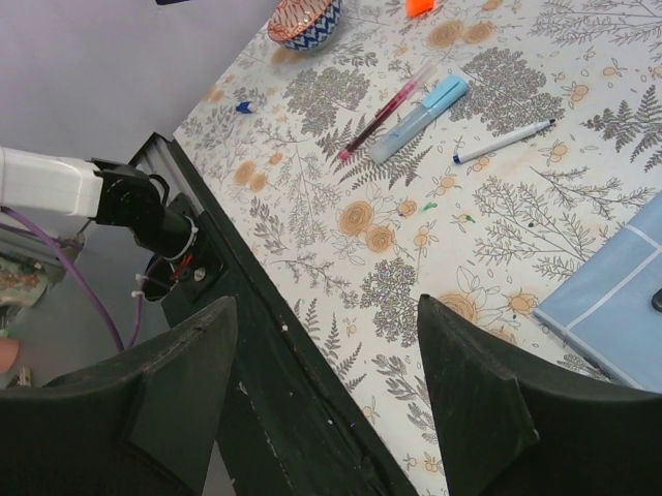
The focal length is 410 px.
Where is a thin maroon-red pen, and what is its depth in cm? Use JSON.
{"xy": [421, 76], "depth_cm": 44.9}
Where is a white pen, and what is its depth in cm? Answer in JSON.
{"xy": [528, 131], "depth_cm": 34.8}
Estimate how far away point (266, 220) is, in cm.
49.8
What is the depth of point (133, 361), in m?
0.09
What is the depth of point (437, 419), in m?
0.12
